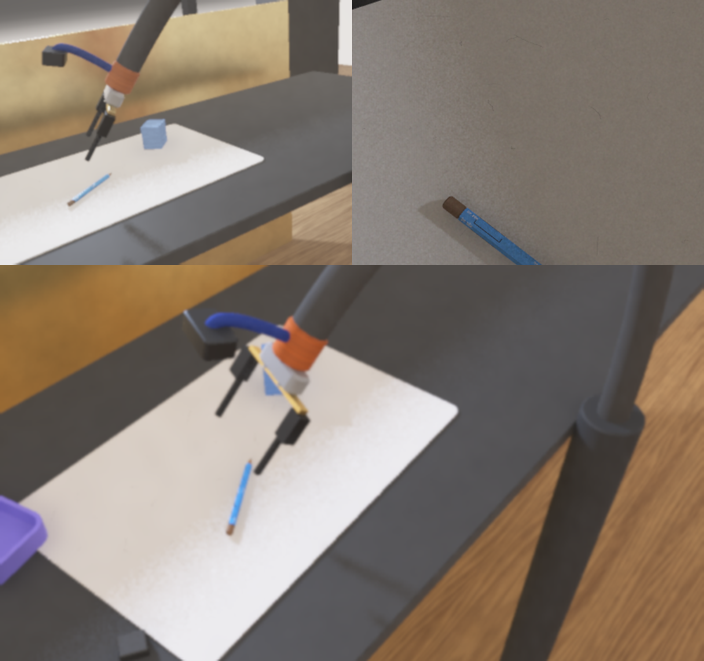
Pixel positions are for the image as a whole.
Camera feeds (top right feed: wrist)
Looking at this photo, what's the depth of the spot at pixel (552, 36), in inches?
about 10.7 inches
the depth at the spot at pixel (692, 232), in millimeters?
about 237 millimeters
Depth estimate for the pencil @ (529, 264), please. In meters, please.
about 0.222 meters
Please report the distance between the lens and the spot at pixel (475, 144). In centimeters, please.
about 25.0 centimeters
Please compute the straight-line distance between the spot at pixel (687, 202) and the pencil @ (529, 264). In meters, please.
about 0.110 meters
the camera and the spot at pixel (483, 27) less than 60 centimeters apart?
yes
